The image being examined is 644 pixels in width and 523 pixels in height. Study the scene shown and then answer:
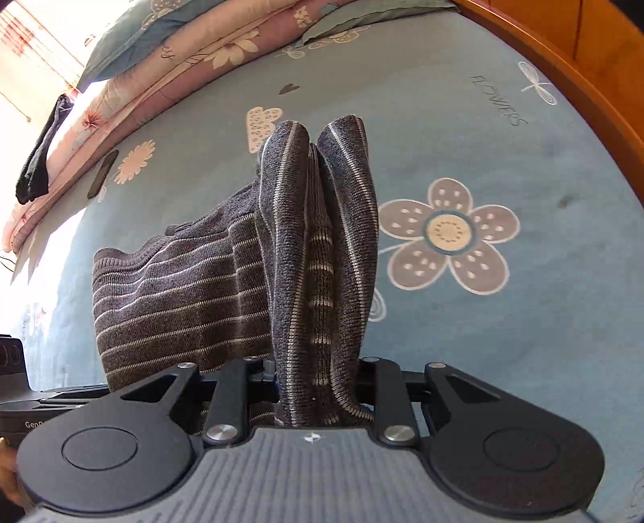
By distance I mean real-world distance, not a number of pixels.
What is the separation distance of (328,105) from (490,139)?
263 millimetres

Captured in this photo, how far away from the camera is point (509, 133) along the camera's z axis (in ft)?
1.017

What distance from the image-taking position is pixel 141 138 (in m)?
0.671

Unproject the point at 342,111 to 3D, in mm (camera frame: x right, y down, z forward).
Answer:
(49, -259, 422)

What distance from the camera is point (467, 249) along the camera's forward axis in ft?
0.937

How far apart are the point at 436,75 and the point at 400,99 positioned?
9.7 cm

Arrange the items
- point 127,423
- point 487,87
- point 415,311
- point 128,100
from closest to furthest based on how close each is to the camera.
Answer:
1. point 127,423
2. point 415,311
3. point 487,87
4. point 128,100

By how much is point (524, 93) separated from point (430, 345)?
42.9 centimetres

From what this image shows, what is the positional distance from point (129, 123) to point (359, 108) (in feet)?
2.297

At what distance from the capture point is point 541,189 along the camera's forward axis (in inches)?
10.69

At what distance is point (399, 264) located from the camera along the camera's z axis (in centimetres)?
30.7

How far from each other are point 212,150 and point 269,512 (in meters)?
0.566

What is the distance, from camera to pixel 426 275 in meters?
0.292

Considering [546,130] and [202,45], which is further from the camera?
[202,45]

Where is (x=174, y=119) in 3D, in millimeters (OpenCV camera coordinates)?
(-349, -398, 633)

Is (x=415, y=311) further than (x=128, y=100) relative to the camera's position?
No

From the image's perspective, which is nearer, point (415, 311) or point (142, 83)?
point (415, 311)

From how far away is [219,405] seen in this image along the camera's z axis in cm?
6.6

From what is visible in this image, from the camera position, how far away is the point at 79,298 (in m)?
0.507

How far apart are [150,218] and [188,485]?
552mm

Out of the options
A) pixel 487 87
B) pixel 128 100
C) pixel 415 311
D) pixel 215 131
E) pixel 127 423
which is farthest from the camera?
pixel 128 100

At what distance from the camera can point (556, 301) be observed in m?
0.228

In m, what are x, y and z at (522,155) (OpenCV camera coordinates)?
(0.273, -0.155, 0.294)
